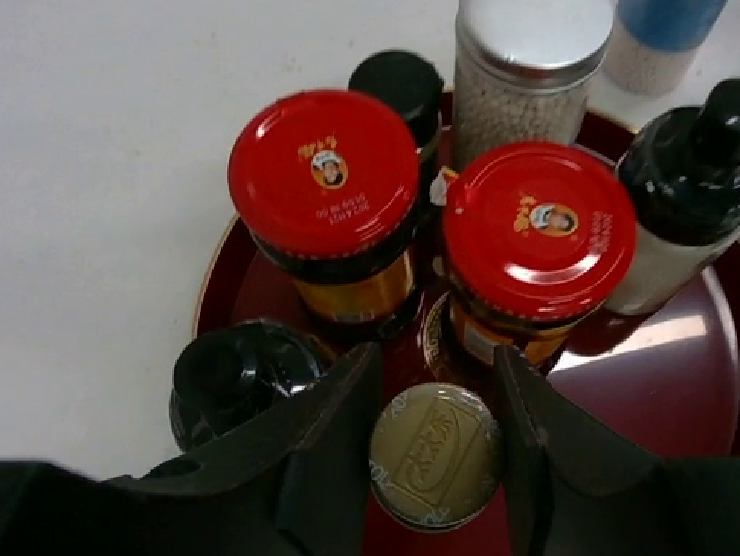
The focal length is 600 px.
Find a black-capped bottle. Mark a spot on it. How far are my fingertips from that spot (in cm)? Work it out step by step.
Where the fingertips would meet: pixel (436, 359), depth ≈ 14.9 cm
Black-capped bottle: pixel (234, 371), depth ≈ 17.2 cm
Forward = object depth − fingertip depth = 17.2 − 14.9 = 2.3 cm
Right of the fingertips ≈ -6.0 cm
Down from the fingertips ≈ 0.6 cm
Straight-line distance = √(forward² + right² + down²) = √(2.3² + (-6.0)² + 0.6²) = 6.5 cm
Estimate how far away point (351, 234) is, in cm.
19.8
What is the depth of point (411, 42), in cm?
39.9
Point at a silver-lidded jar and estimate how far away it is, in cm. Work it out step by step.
Position in the image: (536, 12)
Opposite edges: (456, 59), (598, 64)
Apparent span = √((598 − 456)² + (64 − 59)²) = 142 px
Real span ≈ 5.3 cm
Depth = focal length × real span / apparent span = 600 × 5.3 / 142 = 22.4 cm
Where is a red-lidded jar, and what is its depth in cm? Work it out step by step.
Position in the image: (539, 222)
Opposite edges: (447, 253), (632, 253)
Apparent span = 632 − 447 = 185 px
Real span ≈ 6.2 cm
Depth = focal length × real span / apparent span = 600 × 6.2 / 185 = 20.1 cm
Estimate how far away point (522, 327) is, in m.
0.206
